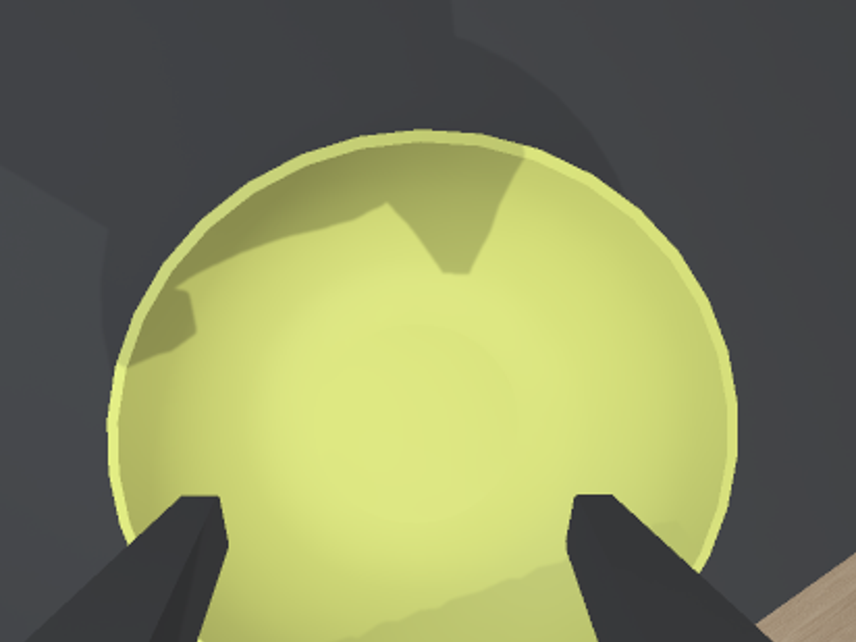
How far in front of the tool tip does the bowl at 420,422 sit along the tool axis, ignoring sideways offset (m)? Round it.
0.08 metres in the pointing direction.
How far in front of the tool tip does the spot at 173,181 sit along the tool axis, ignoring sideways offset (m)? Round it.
0.10 metres in the pointing direction.
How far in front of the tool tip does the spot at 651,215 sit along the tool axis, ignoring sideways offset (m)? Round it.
0.10 metres in the pointing direction.
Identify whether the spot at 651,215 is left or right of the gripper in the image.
Right, that's it.
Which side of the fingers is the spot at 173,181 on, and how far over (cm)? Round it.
Maybe 8 centimetres to the left.
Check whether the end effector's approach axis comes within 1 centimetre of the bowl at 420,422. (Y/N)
N
